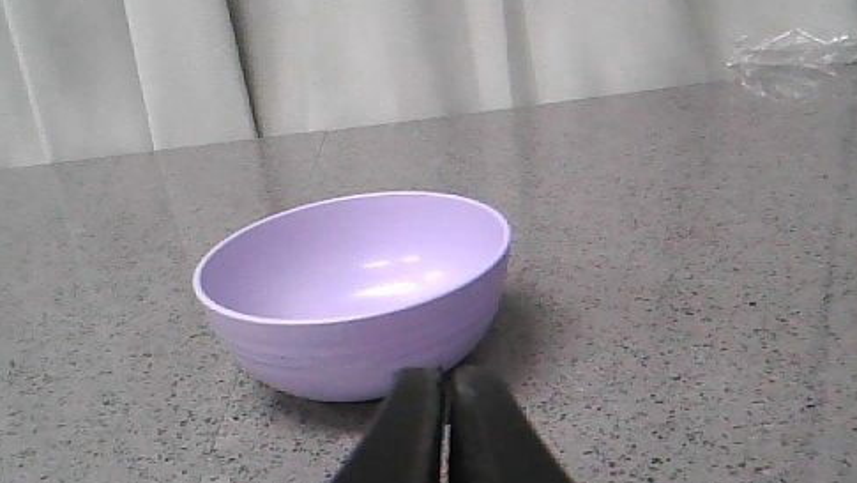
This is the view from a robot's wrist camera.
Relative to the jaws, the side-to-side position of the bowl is 5.3 centimeters left.
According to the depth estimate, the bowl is 42.2 centimeters from the camera.
